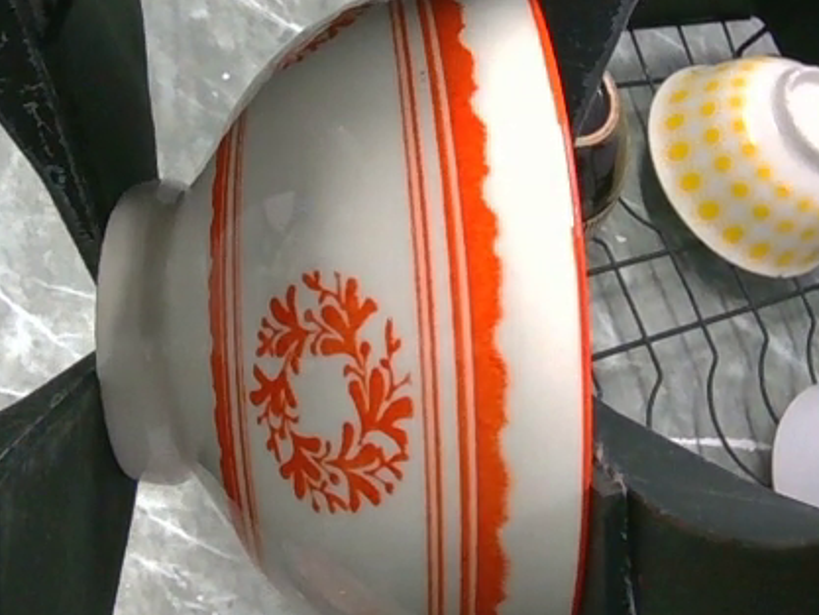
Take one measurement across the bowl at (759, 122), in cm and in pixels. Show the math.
Real size ~ 10.4 cm
Edges: (762, 57), (762, 274)
Apparent size = 274 - 57 = 217 px
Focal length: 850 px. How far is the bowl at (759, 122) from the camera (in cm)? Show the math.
Distance from the camera = focal length * real size / apparent size = 850 * 10.4 / 217 = 40.7 cm
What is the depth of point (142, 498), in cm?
30.7
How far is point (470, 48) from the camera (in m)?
0.099
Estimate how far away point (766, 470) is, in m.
0.409
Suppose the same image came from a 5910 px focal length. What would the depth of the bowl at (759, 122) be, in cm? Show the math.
Distance from the camera = focal length * real size / apparent size = 5910 * 10.4 / 217 = 283.2 cm
